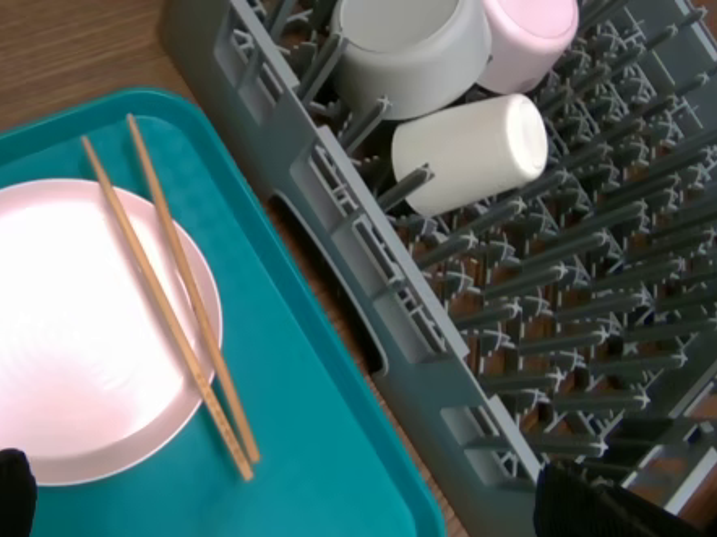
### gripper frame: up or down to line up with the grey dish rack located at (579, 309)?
down

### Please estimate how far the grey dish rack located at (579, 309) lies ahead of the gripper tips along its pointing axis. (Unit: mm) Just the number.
313

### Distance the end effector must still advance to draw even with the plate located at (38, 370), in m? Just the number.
0.197

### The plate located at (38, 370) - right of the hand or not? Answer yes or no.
No

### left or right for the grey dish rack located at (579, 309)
right

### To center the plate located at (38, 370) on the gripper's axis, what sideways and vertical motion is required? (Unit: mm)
153 to the left / 112 down

